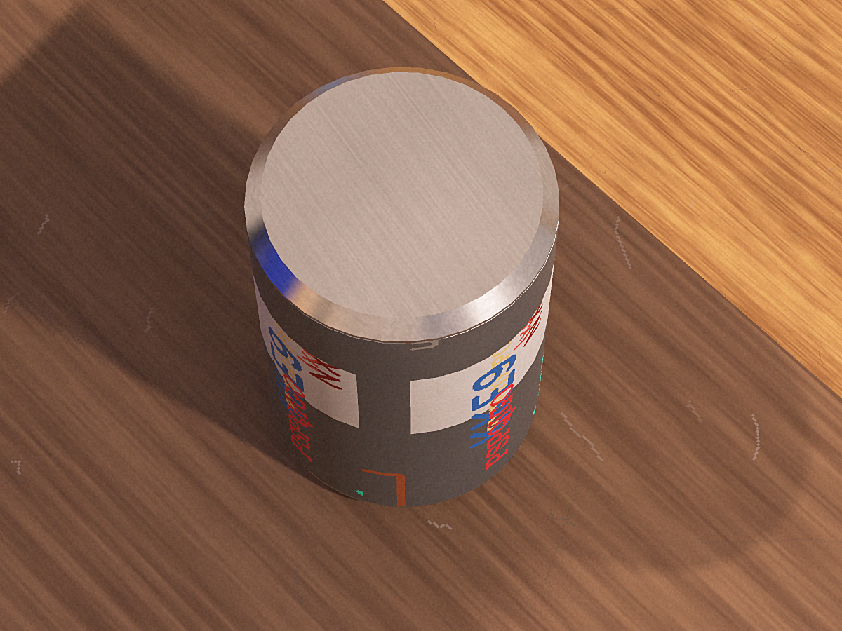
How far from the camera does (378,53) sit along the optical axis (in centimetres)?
67.1

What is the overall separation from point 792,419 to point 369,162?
160 mm

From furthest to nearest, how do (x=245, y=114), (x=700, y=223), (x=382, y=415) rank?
(x=700, y=223) → (x=245, y=114) → (x=382, y=415)

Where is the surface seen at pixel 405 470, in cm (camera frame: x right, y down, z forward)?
(-0.4, 4.0, 57.8)

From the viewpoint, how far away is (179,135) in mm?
658

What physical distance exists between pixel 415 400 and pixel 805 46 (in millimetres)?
1130

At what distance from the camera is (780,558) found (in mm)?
599

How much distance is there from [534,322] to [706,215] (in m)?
1.025

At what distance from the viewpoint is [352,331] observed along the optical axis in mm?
510

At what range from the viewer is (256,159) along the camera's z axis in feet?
1.739

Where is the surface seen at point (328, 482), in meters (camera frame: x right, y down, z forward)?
(-0.025, 0.045, 0.602)

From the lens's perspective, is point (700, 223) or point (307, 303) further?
point (700, 223)

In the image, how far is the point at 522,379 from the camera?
22.23 inches

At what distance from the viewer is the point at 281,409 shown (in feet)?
1.935

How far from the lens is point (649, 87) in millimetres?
1597

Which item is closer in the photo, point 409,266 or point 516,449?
point 409,266

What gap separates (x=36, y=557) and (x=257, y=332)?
88 mm
